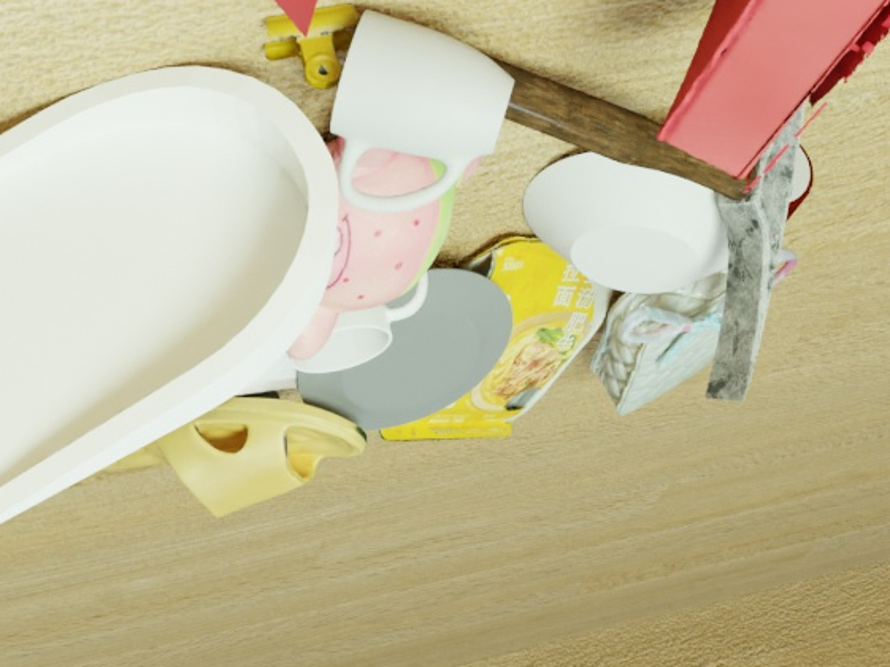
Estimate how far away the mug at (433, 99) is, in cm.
81.1
